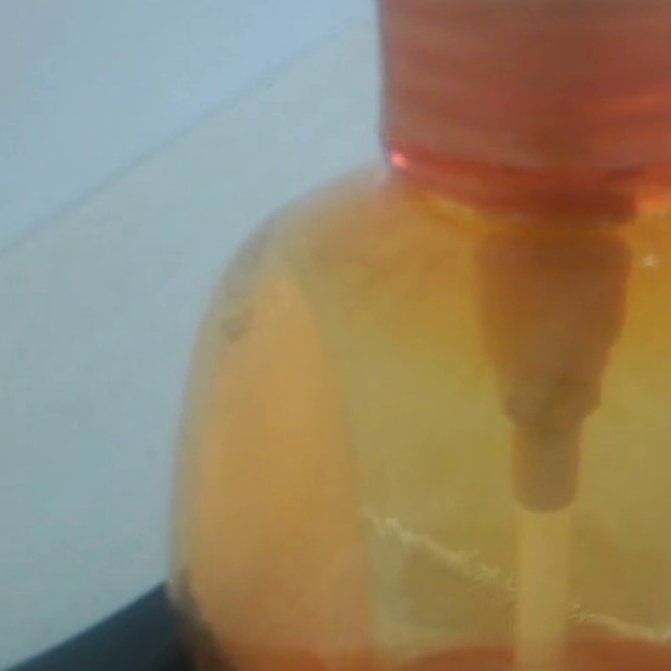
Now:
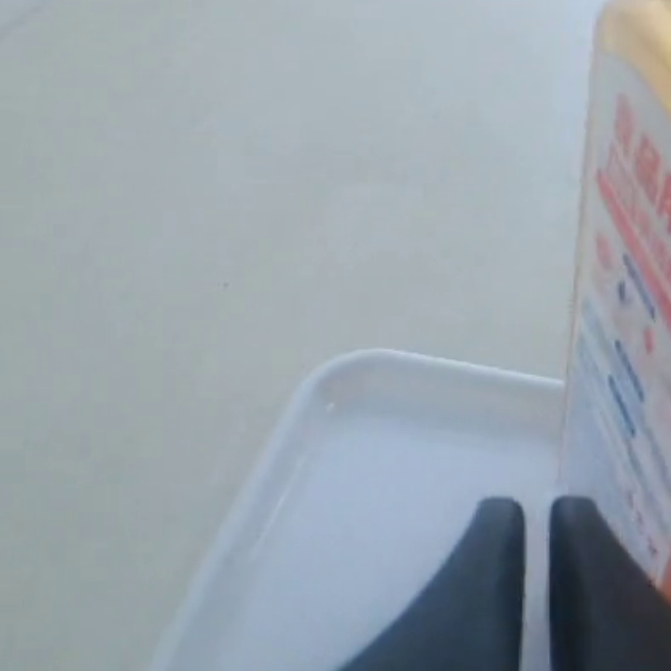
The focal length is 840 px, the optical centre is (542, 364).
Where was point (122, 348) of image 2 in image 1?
[124, 474]
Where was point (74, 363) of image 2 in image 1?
[79, 484]
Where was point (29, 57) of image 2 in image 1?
[173, 165]
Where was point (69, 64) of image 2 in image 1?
[201, 174]
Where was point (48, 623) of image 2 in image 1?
out of view
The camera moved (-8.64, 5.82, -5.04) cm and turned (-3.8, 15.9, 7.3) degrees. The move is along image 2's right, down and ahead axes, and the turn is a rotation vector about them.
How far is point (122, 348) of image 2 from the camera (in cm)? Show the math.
Match in image 1: (124, 474)
Lens distortion: small
Corrected for the turn = (124, 474) rotated by (3.8, -15.9, -7.3) degrees = (-198, 513)
Shift in x = -198 − 122 = -320 px
Pixels from centre = -198 − 542 = -740 px
Depth = (focal length × move right − pixels from centre × move ahead) ÷ shift = (840 × (-8.64) − (-740) × (-5.04)) ÷ (-320) = (-7257.6 − 3729.6) ÷ (-320) = -10987.2 ÷ (-320) = 34.3 cm
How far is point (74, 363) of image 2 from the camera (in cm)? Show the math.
Match in image 1: (79, 484)
Lens distortion: small
Corrected for the turn = (79, 484) rotated by (3.8, -15.9, -7.3) degrees = (-260, 535)
Shift in x = -260 − 74 = -334 px
Pixels from centre = -260 − 542 = -802 px
Depth = (focal length × move right − pixels from centre × move ahead) ÷ shift = (840 × (-8.64) − (-802) × (-5.04)) ÷ (-334) = (-7257.6 − 4042.08) ÷ (-334) = -11299.68 ÷ (-334) = 33.8 cm
